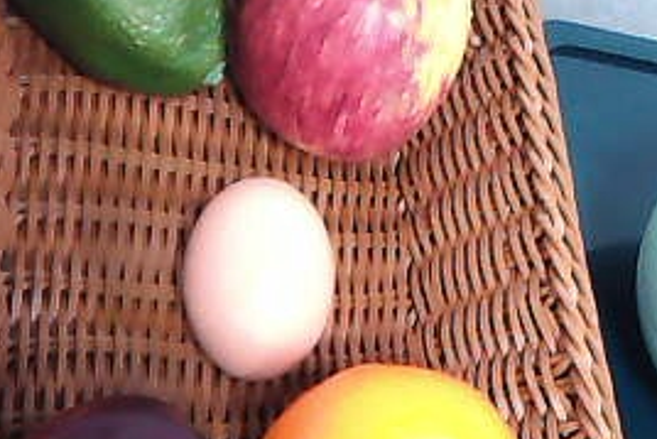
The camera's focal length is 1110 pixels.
the red-yellow apple near (354,15) camera depth = 13 inches.
the wicker basket near (33,199) depth from viewpoint = 13 inches.
